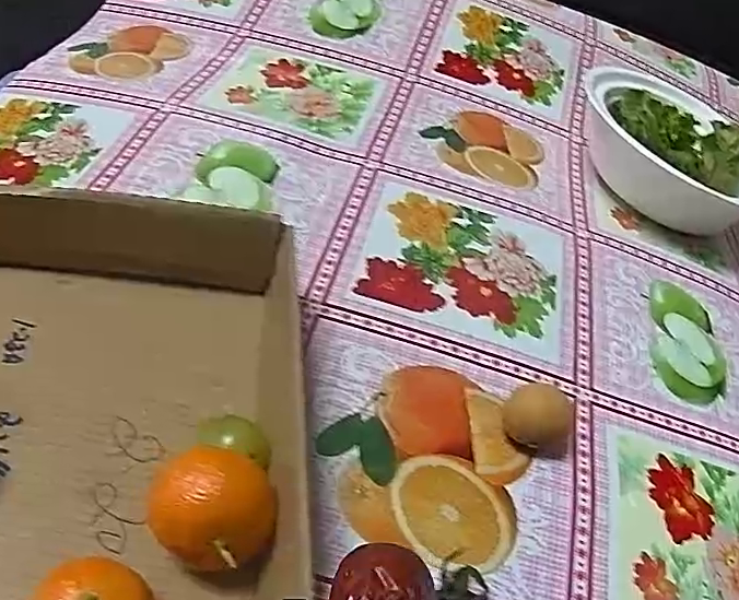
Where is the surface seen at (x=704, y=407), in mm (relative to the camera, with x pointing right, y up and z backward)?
(161, -45, -294)

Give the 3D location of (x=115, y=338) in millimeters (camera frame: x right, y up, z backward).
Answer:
(-95, -12, -242)

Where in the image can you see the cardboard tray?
[57,227]

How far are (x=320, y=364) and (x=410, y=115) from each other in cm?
22.6

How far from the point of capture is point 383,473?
0.750ft

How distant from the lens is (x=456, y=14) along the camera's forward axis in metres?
0.495

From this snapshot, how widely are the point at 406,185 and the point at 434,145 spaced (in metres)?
0.054

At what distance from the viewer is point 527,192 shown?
1.272 ft

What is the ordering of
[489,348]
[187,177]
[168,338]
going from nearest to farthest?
[168,338] < [489,348] < [187,177]

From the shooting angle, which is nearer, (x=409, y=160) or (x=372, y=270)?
(x=372, y=270)

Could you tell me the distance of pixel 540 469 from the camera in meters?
0.245

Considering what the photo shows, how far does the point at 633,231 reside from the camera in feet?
1.279

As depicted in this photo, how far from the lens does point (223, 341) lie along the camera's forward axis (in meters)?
0.255

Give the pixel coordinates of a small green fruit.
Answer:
(237, 437)

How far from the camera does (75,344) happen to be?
234 millimetres

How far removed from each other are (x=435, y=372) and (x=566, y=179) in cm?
20.7

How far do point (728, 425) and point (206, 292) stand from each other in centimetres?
24.7

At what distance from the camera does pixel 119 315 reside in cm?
25.0

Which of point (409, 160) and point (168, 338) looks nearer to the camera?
point (168, 338)
